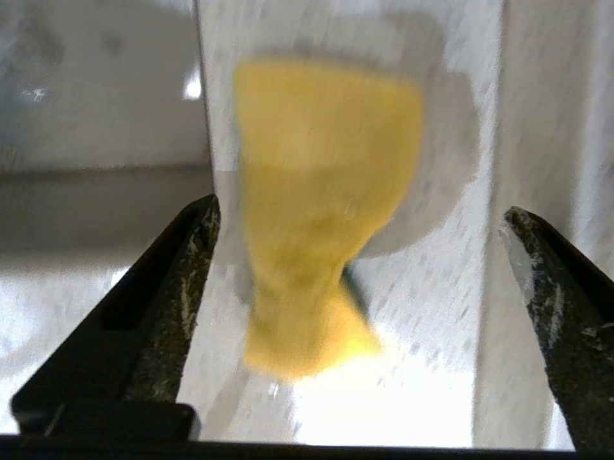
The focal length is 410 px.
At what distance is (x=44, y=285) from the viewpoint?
0.138 m

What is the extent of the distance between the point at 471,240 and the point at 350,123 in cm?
6.3

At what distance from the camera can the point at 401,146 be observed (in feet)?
0.391

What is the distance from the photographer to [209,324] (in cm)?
14.2

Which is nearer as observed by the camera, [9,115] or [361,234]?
[361,234]

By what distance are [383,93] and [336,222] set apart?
0.128 feet

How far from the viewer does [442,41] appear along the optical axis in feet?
0.419

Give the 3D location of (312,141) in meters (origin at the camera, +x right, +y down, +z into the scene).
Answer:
(0.001, -0.025, 0.116)

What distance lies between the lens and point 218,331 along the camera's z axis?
0.468 ft

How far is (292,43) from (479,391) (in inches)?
5.65

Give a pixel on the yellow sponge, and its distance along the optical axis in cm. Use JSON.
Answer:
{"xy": [317, 211], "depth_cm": 11.9}

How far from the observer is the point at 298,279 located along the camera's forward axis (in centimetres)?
12.4

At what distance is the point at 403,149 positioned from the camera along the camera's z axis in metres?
0.119

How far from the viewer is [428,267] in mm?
144

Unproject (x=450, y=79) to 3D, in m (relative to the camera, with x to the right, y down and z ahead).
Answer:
(0.046, -0.048, 0.130)

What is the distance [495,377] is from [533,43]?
115mm

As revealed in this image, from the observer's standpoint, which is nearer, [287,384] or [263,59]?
[263,59]

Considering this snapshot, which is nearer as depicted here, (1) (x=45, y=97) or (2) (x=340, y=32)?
(2) (x=340, y=32)
